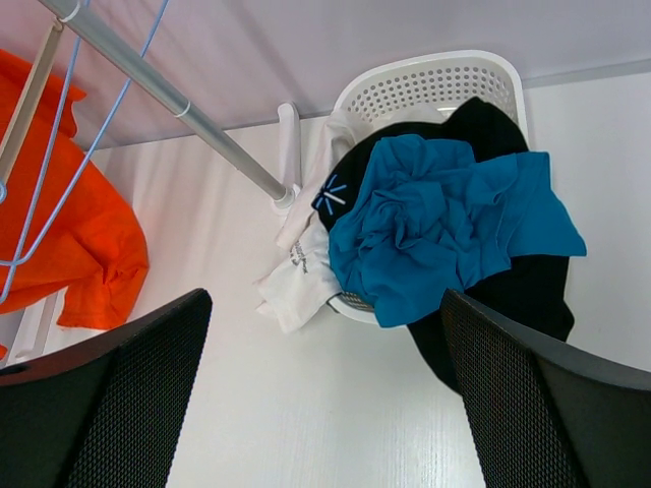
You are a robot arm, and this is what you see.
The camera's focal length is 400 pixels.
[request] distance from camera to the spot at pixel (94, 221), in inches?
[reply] I'd estimate 27.6 in.
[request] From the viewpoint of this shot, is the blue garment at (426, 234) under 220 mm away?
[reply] Nope.
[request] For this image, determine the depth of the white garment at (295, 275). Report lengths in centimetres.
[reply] 48.1 cm.
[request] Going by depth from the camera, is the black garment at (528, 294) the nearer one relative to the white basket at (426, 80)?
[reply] Yep.
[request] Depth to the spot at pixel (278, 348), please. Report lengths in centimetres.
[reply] About 55.7 cm from the camera.
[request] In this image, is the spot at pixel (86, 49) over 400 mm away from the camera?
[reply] Yep.
